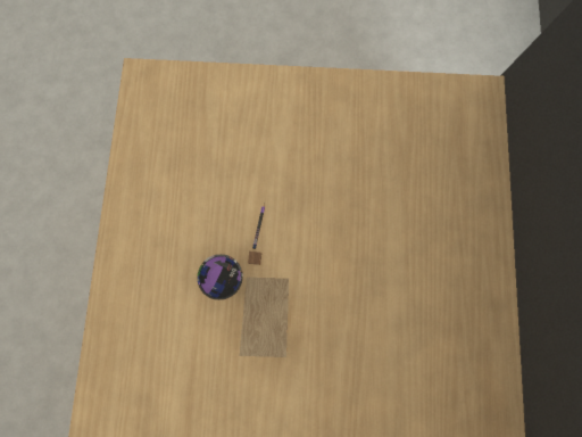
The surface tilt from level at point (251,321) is 20 deg.
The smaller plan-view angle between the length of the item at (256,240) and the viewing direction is 11 deg.
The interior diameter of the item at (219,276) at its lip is 0.09m.
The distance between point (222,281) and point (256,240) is 0.12m.
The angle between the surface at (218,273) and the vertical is 89 deg.
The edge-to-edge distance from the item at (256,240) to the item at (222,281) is 0.05m.
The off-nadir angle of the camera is 11 deg.
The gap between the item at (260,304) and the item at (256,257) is 0.03m.
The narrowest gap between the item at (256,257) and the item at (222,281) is 0.02m.
